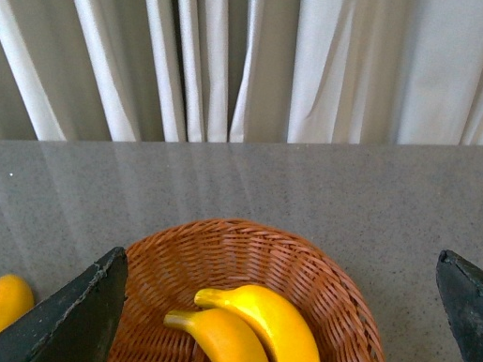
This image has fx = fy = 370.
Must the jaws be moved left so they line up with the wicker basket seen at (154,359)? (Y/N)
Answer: Y
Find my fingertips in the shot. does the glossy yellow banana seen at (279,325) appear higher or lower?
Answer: lower
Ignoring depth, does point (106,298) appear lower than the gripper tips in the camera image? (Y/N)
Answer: Y
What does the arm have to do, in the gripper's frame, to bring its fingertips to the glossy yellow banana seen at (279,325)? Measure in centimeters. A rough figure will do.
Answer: 1 centimeter to the right, 17 centimeters down and 11 centimeters forward
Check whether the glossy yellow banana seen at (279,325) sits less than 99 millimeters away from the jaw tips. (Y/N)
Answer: N
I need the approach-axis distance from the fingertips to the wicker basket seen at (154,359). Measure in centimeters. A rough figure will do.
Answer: around 11 centimeters
